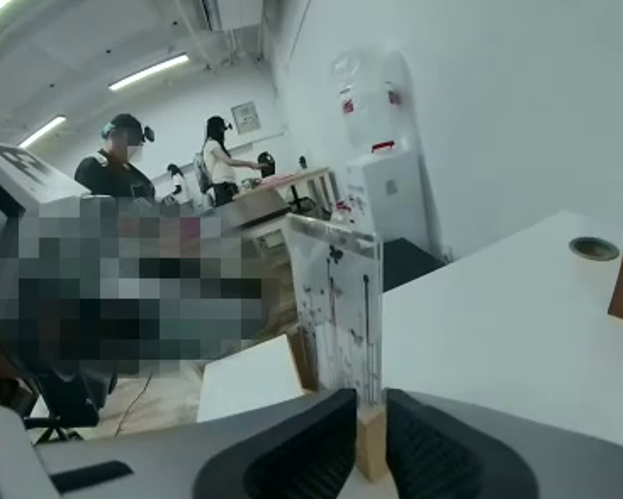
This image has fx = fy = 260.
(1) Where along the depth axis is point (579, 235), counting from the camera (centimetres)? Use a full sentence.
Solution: From where the picture was taken, point (579, 235) is about 24.4 centimeters away.
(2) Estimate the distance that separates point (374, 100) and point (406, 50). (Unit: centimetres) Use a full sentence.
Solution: Measured in 3D, the distance from point (374, 100) to point (406, 50) is 25.3 centimeters.
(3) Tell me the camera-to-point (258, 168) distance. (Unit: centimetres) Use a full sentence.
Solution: The camera is separated from point (258, 168) by 339.9 centimeters.
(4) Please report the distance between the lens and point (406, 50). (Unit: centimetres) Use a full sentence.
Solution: Looking through the camera, point (406, 50) is about 85.8 centimeters away.
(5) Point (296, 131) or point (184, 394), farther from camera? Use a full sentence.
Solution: Comparing point (296, 131) with point (184, 394), the object at greater depth is point (296, 131).
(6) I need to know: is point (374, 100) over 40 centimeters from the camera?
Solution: Yes.
